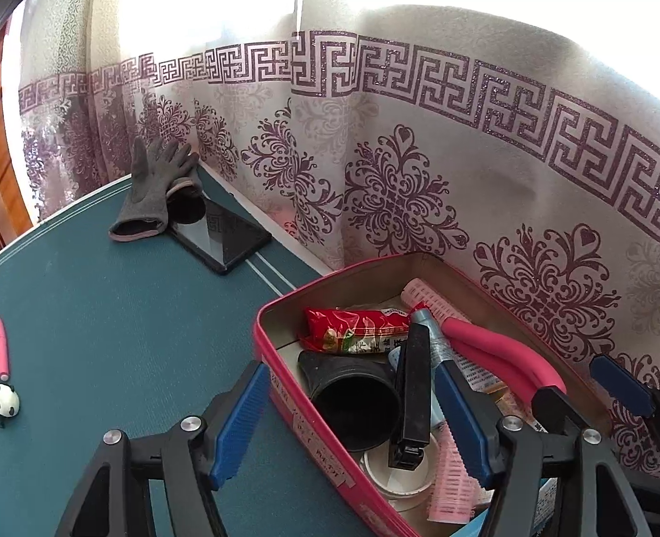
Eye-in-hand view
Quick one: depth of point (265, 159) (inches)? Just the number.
14
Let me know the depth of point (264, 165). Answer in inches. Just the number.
14
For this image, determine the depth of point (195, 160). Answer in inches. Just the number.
17
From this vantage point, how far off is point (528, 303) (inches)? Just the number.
8
